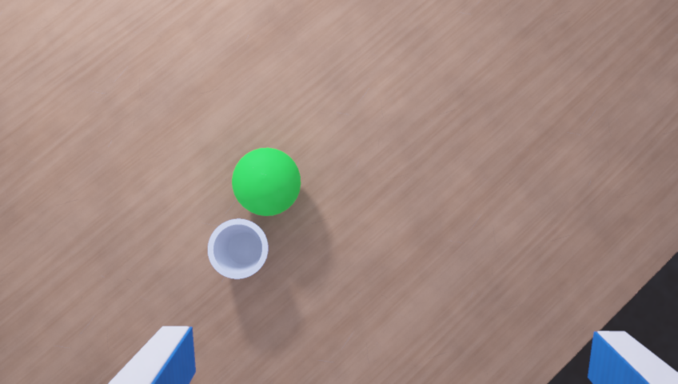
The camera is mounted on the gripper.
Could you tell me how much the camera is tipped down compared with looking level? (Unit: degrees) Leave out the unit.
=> 82
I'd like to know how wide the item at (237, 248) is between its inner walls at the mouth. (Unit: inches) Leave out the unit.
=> 1.8
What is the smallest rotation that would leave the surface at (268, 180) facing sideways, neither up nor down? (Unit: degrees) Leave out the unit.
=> 81
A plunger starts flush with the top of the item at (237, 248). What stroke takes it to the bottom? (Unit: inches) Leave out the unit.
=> 1.7
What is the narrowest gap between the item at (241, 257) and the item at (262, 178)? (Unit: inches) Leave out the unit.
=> 0.4
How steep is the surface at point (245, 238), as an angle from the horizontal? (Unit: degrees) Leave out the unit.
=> 0
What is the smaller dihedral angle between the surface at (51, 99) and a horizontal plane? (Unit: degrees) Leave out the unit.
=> 0
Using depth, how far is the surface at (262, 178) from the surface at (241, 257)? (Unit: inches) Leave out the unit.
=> 3.9
